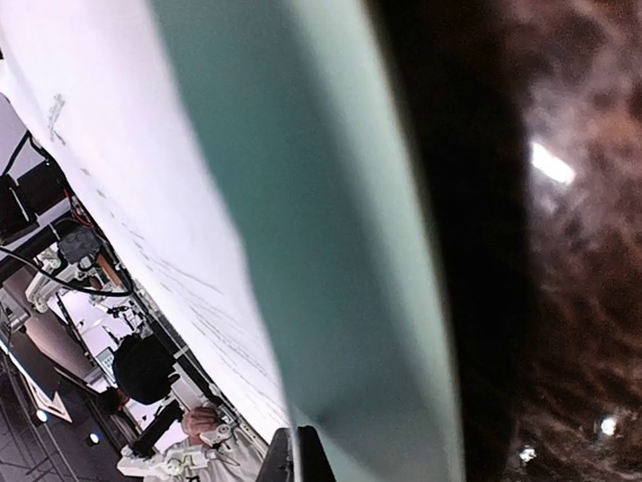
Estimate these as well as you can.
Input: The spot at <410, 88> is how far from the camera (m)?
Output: about 0.024 m
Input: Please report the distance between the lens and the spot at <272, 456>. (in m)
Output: about 0.076 m
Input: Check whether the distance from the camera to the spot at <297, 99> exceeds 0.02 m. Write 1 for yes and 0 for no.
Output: 1
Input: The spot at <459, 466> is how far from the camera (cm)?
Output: about 5.3 cm
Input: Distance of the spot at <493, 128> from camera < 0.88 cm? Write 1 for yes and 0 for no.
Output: 0
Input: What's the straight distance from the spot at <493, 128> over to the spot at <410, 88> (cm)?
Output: about 0.6 cm
